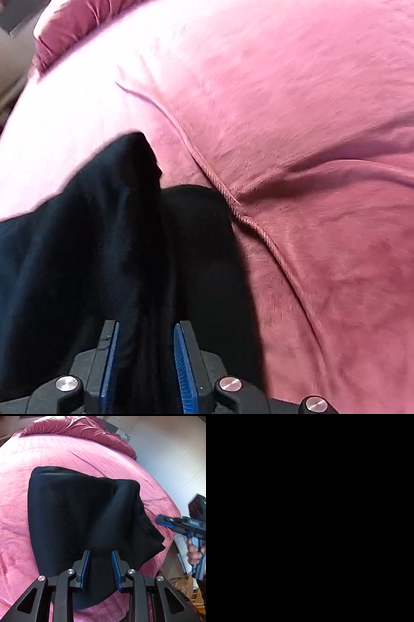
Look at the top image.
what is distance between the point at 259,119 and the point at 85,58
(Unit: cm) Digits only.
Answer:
62.5
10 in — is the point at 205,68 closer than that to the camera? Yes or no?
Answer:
No.
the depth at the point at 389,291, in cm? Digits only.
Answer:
13.9
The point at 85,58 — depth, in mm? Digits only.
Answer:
648
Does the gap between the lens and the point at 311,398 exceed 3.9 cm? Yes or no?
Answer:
Yes.
